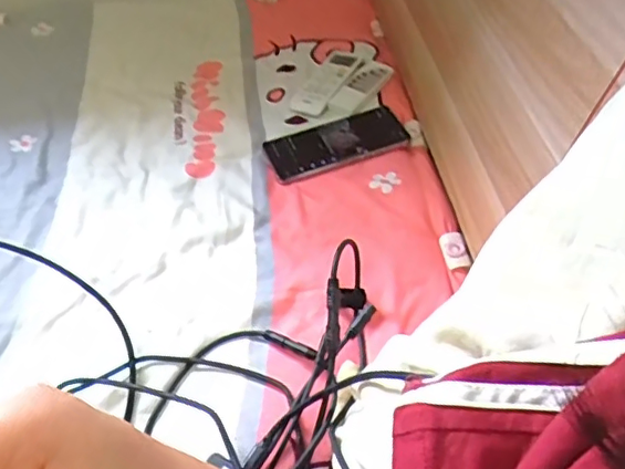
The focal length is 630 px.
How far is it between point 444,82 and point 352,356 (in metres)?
0.346

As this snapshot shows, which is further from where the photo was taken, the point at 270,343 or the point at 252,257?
the point at 252,257

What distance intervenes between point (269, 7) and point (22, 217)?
0.499m

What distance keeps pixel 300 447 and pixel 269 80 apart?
52.0 centimetres

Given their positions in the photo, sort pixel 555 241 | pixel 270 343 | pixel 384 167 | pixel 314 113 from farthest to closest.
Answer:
pixel 314 113 → pixel 384 167 → pixel 270 343 → pixel 555 241

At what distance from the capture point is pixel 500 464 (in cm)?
27.4

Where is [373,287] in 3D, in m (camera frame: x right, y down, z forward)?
(0.057, 0.049, 0.587)

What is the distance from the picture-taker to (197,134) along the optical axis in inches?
30.88

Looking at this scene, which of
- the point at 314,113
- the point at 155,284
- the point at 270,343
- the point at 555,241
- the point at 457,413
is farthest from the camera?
the point at 314,113

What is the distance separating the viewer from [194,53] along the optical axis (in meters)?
0.913

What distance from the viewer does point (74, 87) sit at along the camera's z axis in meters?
0.871

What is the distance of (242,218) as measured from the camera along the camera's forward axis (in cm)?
67.8

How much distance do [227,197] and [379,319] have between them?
9.35 inches

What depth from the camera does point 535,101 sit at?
513 millimetres

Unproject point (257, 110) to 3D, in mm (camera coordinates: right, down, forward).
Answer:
(-72, -161, 812)

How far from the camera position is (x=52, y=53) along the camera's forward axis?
92.6 cm

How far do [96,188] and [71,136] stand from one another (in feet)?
0.339

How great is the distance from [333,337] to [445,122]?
0.328 meters

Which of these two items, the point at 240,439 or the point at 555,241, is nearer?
the point at 555,241

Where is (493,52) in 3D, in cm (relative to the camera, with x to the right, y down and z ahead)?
(16.7, -16.8, 57.7)

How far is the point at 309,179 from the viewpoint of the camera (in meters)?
0.708

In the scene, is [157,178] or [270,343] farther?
[157,178]

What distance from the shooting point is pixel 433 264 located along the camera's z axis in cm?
61.3
